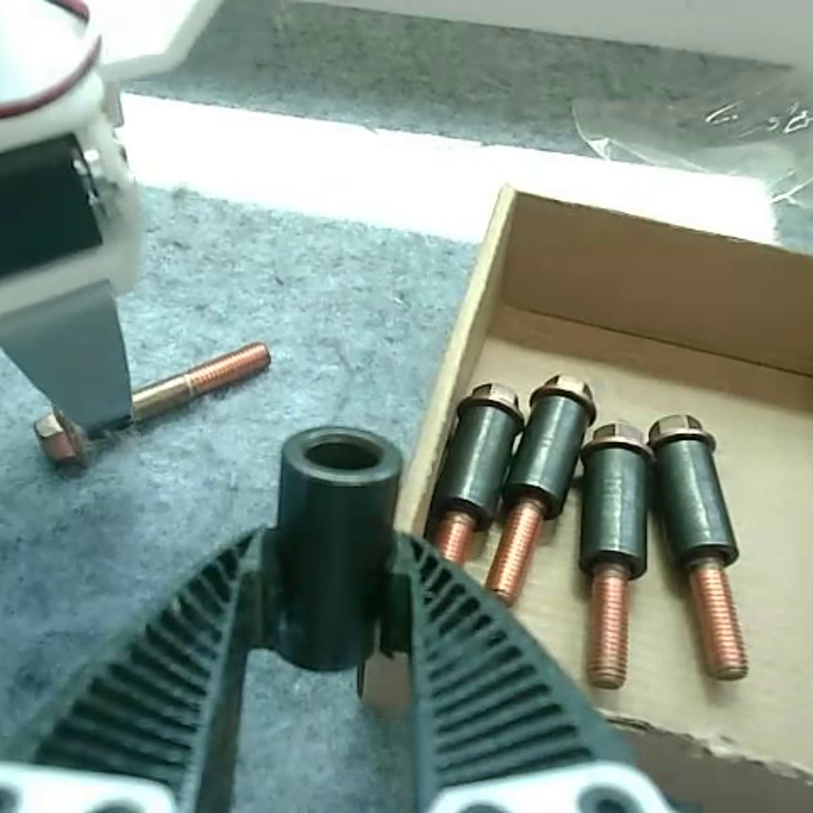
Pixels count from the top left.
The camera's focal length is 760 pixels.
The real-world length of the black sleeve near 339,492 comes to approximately forty millimetres.
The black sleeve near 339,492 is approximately eighteen millimetres in width.
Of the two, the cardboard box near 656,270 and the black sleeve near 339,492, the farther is the cardboard box.
